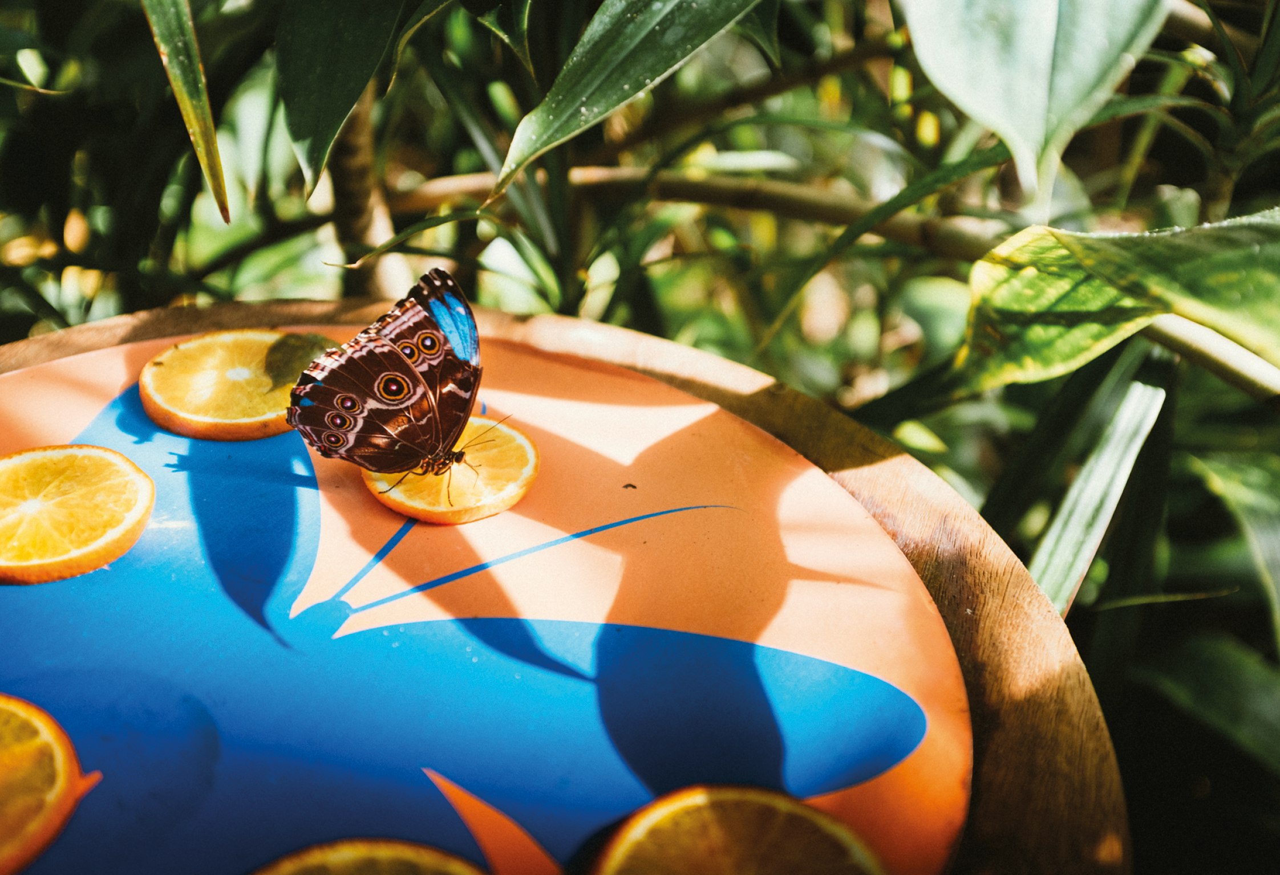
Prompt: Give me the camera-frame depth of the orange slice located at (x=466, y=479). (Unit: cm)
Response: 35.6 centimeters.

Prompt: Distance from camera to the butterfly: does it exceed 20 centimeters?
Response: Yes.

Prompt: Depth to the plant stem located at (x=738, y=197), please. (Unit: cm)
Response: 56.0 centimeters.

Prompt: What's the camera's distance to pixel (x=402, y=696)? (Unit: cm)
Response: 29.1 centimeters.

